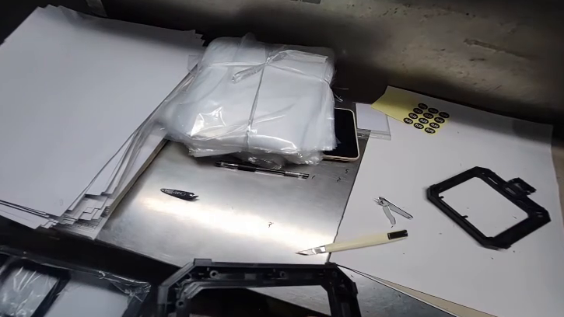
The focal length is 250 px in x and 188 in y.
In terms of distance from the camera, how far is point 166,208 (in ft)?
1.045

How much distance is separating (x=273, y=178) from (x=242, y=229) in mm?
123

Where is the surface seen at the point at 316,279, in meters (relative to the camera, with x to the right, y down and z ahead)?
(0.025, 0.114, 0.168)

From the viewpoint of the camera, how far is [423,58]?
1.773ft

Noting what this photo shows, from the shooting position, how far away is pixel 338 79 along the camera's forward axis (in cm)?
55.5

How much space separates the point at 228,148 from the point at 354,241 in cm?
25.1

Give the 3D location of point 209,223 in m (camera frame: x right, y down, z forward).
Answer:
(-0.100, 0.120, 0.319)

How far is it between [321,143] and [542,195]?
1.276ft

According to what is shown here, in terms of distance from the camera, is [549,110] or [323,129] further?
[549,110]

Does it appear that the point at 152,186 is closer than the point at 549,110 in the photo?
Yes

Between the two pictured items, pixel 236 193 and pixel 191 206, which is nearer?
pixel 191 206

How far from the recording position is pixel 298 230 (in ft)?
1.130

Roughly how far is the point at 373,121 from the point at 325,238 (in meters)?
0.315

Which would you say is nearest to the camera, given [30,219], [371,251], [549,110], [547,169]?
[30,219]

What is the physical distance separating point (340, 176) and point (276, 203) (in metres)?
0.124

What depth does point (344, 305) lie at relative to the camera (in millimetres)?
166

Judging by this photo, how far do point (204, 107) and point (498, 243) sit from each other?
49.2cm

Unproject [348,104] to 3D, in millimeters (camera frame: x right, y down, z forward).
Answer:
(119, -133, 548)

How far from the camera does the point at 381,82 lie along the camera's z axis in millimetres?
581

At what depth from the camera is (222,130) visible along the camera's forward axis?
354 millimetres

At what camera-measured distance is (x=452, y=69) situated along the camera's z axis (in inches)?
21.61

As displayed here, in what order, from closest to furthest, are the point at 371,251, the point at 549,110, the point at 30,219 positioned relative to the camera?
the point at 30,219
the point at 371,251
the point at 549,110

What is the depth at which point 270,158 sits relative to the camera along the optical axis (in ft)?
1.264
